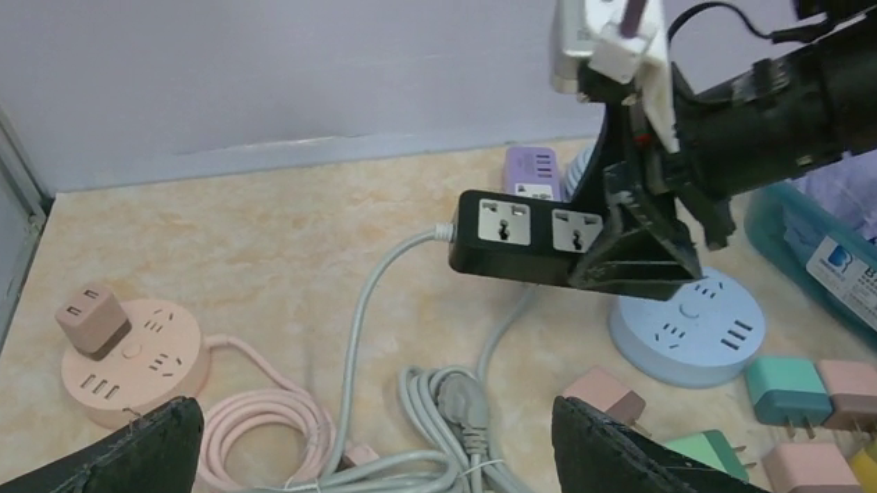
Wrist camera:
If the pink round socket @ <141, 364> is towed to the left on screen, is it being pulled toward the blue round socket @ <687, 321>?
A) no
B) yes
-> A) no
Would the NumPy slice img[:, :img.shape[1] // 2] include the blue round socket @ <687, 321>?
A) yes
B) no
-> B) no
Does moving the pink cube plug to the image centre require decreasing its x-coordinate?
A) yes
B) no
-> B) no
